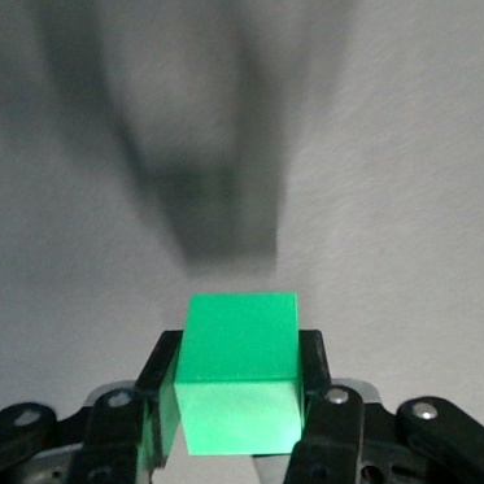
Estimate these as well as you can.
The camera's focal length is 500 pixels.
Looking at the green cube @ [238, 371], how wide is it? 0.034 meters
